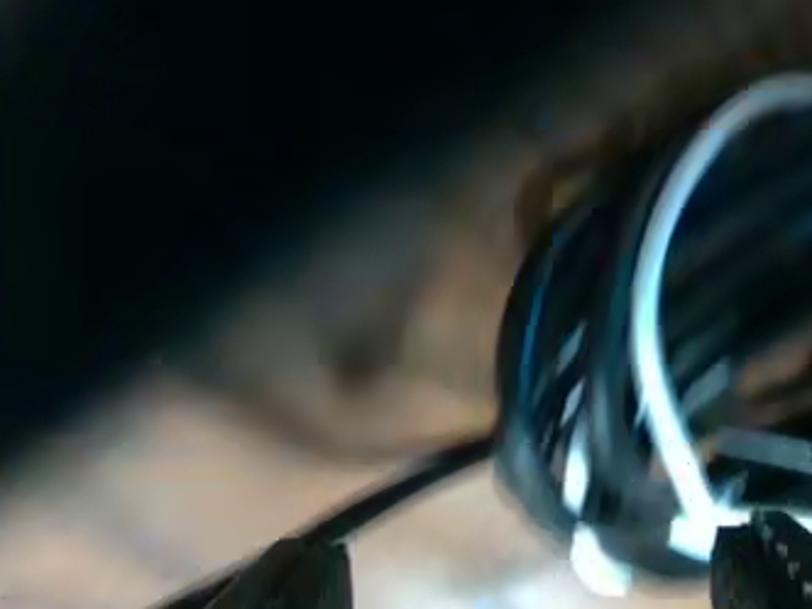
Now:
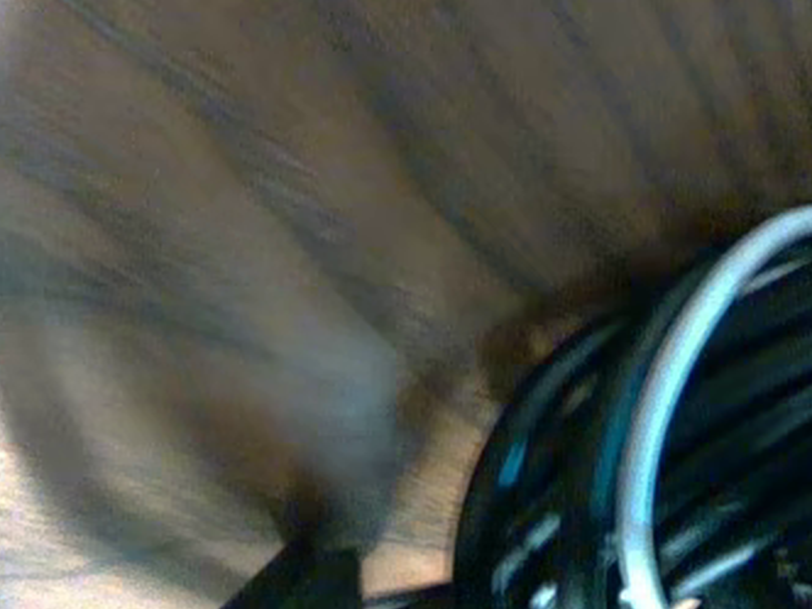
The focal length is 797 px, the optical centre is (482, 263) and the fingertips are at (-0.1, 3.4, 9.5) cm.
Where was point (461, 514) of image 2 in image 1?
[497, 359]
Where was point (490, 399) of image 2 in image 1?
[520, 247]
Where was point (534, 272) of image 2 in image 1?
[554, 139]
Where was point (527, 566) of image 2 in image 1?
[558, 378]
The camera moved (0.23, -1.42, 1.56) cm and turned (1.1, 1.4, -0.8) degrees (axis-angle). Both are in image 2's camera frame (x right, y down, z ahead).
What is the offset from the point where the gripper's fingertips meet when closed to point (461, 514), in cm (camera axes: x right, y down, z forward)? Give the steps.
Same point in image 1: (497, 359)
Lens distortion: small
Corrected for the turn = (497, 359) rotated by (-1.1, -1.4, 0.8) degrees = (476, 375)
Parallax in y = 375 − 514 = -139 px
Pixels from centre = 375 − 263 = 112 px
Depth = (focal length × move down − pixels from centre × move ahead) ÷ parallax = (797 × (-1.42) − 112 × 1.56) ÷ (-139) = (-1131.74 − 174.72) ÷ (-139) = -1306.46 ÷ (-139) = 9.4 cm
Right of the camera = (x − centre x) × depth ÷ focal length = (461 − 482) × 9.4 ÷ 797 = -0.2 cm
Down from the camera = (y − centre y) × depth ÷ focal length = (514 − 263) × 9.4 ÷ 797 = 3.0 cm
Offset = (right, down, depth) − fingertips = (-0.2, 3.0, 9.4) − (-0.1, 3.4, 9.5) = (-0.1, -0.4, -0.1) cm
Is that point where the fingertips would close? yes
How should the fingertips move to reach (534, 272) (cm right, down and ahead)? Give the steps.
Same point in image 1: (554, 139)
Lens distortion: small
Corrected for the turn = (554, 139) rotated by (-1.1, -1.4, 0.8) degrees = (536, 156)
Parallax in y = 156 − 272 = -116 px
Pixels from centre = 156 − 263 = -107 px
Depth = (focal length × move down − pixels from centre × move ahead) ÷ parallax = (797 × (-1.42) − (-107) × 1.56) ÷ (-116) = (-1131.74 − (-166.92)) ÷ (-116) = -964.82 ÷ (-116) = 8.3 cm
Right of the camera = (x − centre x) × depth ÷ focal length = (534 − 482) × 8.3 ÷ 797 = 0.5 cm
Down from the camera = (y − centre y) × depth ÷ focal length = (272 − 263) × 8.3 ÷ 797 = 0.1 cm
Offset = (right, down, depth) − fingertips = (0.5, 0.1, 8.3) − (-0.1, 3.4, 9.5) = (0.6, -3.3, -1.2) cm
Is that point where the fingertips would close? no
